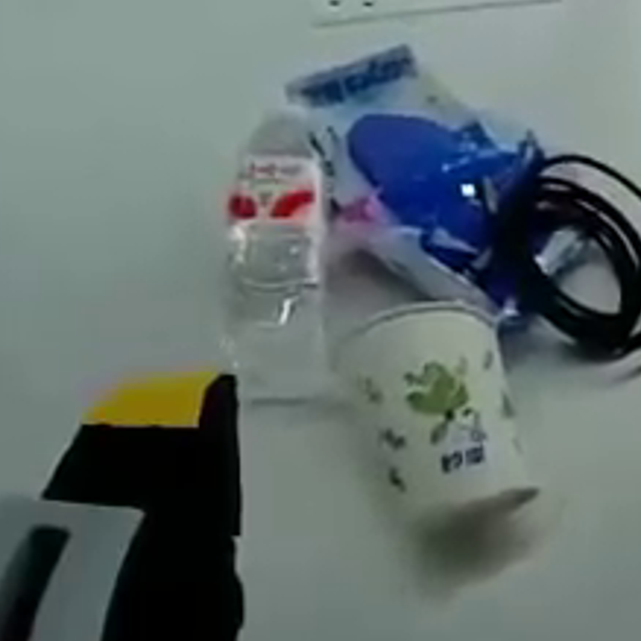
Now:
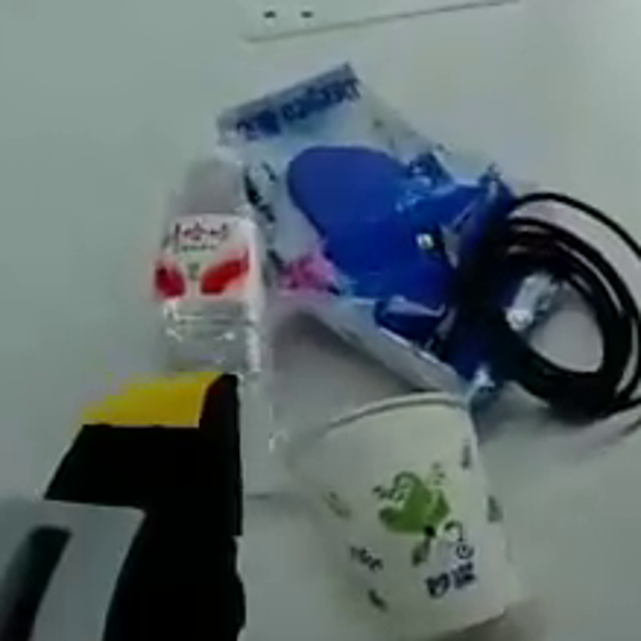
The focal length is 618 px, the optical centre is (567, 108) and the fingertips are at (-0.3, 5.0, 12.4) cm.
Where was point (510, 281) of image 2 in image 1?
[541, 233]
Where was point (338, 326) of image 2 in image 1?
[387, 257]
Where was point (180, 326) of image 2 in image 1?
[246, 249]
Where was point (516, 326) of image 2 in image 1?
[545, 269]
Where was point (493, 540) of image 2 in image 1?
[504, 431]
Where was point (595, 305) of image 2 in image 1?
[616, 260]
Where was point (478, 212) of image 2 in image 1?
[516, 172]
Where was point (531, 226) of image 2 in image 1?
[559, 185]
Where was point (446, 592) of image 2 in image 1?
[457, 468]
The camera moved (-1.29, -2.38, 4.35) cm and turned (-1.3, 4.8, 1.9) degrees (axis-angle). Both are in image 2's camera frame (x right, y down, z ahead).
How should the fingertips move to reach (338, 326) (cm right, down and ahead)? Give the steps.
In image 1: (387, 257)
Lens distortion: too large to triangulate
Estimated depth ≈ 23.9 cm
Right of the camera ≈ -9.8 cm
Down from the camera ≈ 9.3 cm
From the fingertips = (right, down, depth) - fingertips = (-9.8, 9.3, 23.9) - (-0.3, 5.0, 12.4) = (-9.5, 4.3, 11.5) cm
Between the fingers? no
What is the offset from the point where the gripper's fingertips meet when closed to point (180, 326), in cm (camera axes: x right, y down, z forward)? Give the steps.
In image 1: (246, 249)
Lens distortion: too large to triangulate
Estimated depth ≈ 19.2 cm
Right of the camera ≈ -14.8 cm
Down from the camera ≈ 8.3 cm
From the fingertips = (right, down, depth) - fingertips = (-14.8, 8.3, 19.2) - (-0.3, 5.0, 12.4) = (-14.5, 3.3, 6.8) cm
Between the fingers? no
